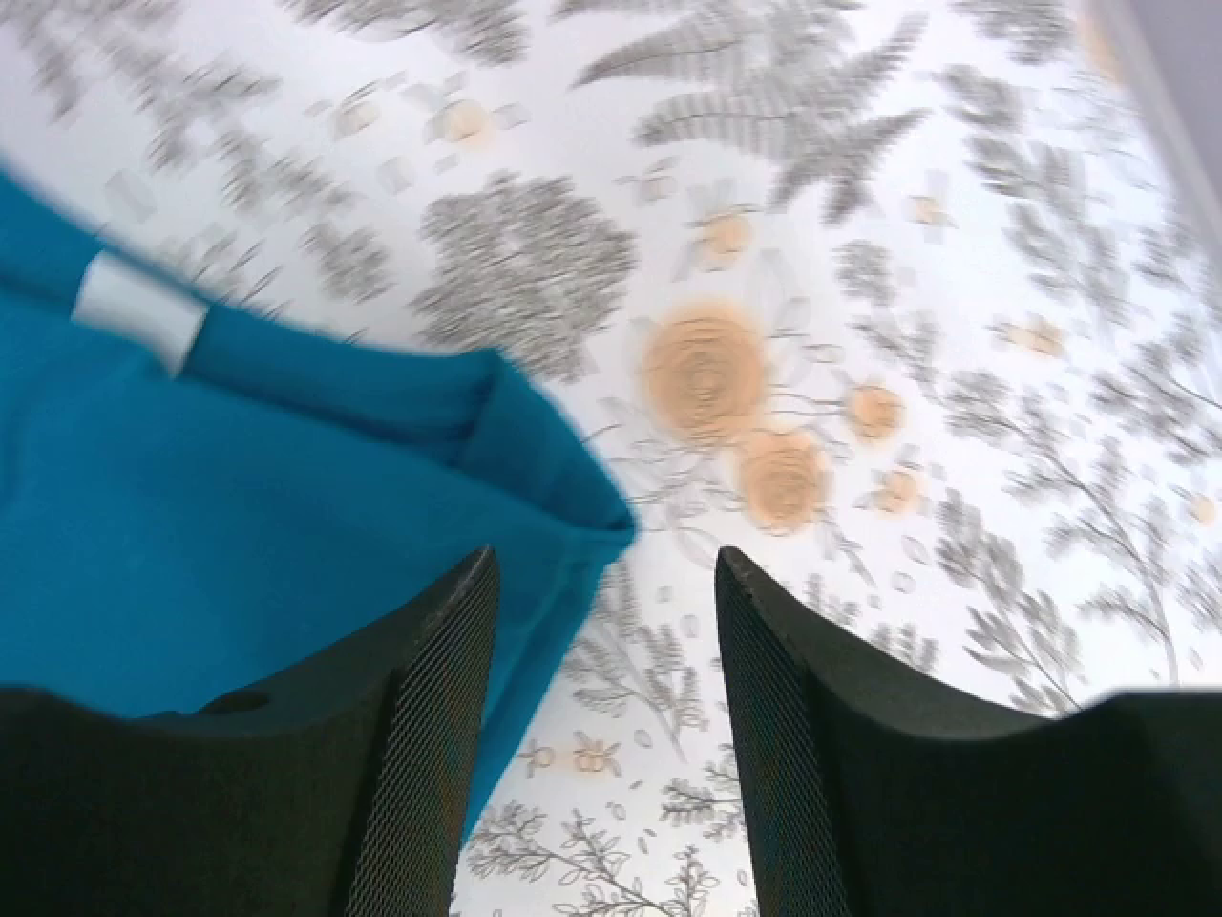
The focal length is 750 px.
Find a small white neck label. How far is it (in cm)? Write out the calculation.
Pixel: (121, 300)
Edges: (124, 336), (154, 280)
Size in the image = sqrt((154 - 124)**2 + (336 - 280)**2) = 64 px
Physical size ~ 1.6 cm
Depth = focal length * physical size / size in the image = 750 * 1.6 / 64 = 18.8 cm
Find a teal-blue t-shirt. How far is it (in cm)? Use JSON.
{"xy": [210, 520], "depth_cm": 17.5}
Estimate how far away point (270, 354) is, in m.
0.18
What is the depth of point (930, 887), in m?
0.06
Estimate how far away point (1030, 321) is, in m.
0.25
